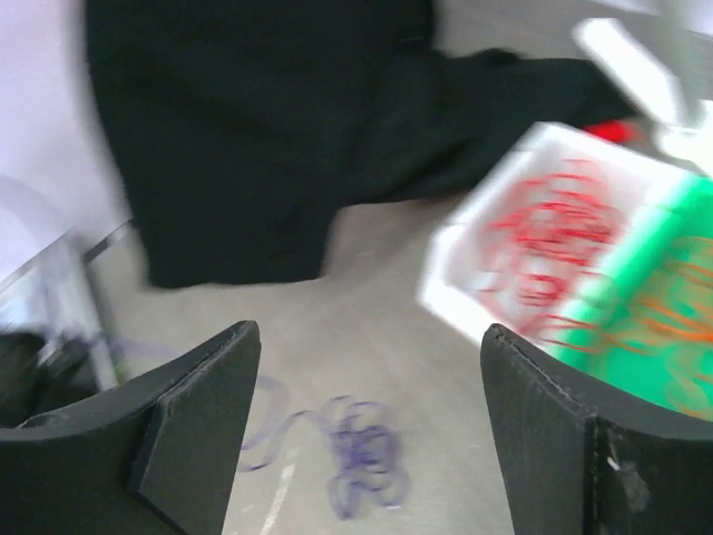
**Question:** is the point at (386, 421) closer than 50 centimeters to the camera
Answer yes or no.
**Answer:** Yes

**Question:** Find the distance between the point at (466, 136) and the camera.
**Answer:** 47.2 centimeters

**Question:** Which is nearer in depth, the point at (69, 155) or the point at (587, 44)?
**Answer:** The point at (587, 44)

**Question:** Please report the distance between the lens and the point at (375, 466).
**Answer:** 38.4 centimeters

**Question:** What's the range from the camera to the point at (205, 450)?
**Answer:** 10.5 centimeters

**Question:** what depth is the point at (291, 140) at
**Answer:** 36.0 centimeters

